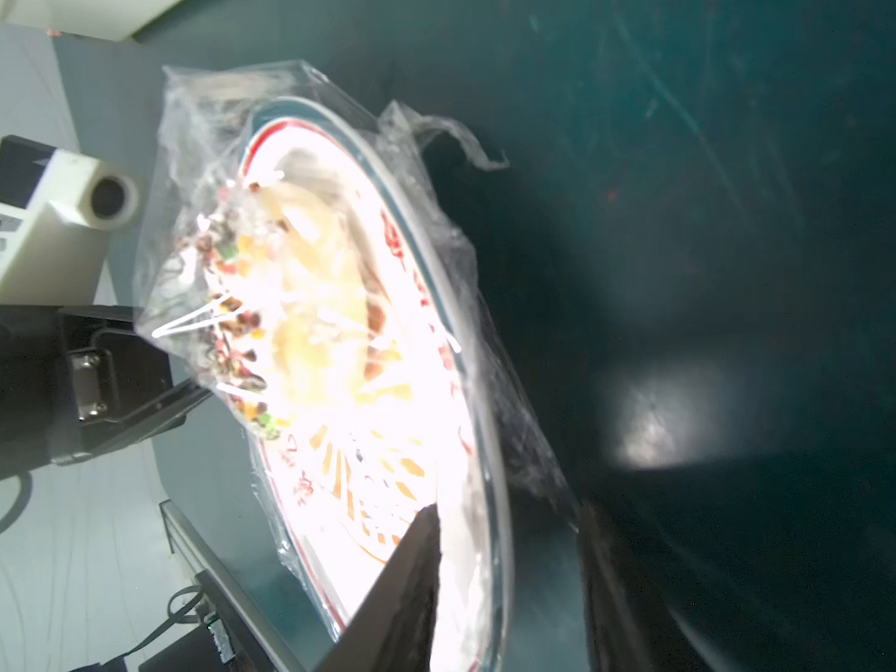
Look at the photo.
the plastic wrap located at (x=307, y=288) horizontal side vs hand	left
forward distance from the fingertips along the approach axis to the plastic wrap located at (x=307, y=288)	0.04 meters
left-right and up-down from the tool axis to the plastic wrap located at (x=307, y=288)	left by 0.05 meters / up by 0.04 meters
